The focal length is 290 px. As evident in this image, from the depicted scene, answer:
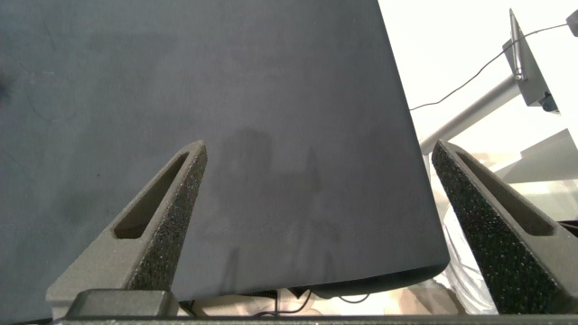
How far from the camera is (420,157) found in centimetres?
39.1

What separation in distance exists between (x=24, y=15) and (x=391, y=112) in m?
0.502

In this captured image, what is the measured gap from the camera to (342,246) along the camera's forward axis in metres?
0.337

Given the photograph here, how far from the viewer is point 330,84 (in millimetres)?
409

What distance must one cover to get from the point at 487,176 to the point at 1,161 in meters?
0.444

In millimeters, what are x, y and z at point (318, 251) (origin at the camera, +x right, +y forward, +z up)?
(29, 332, -100)

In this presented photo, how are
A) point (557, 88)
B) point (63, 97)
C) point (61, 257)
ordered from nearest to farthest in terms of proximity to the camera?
point (61, 257), point (63, 97), point (557, 88)

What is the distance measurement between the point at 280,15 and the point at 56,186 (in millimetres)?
365

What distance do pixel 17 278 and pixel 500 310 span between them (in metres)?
0.388

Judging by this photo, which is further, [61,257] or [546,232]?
[61,257]

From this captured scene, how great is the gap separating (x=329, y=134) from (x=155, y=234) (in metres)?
0.322

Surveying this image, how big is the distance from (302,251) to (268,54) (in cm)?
26.9

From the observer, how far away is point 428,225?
35.9cm

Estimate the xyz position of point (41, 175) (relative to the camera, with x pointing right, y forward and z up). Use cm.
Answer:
(-27.7, 32.0, -1.4)

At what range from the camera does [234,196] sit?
0.340m

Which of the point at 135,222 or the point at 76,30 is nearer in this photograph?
the point at 135,222

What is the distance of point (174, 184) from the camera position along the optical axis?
95mm

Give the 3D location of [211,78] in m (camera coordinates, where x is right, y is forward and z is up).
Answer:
(-0.108, 0.389, 0.113)

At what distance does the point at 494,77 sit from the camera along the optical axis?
23.99 inches

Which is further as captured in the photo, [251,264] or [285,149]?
[285,149]

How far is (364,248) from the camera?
340 millimetres

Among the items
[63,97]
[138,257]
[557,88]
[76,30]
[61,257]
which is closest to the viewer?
[138,257]

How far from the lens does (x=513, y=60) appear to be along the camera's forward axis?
556 mm
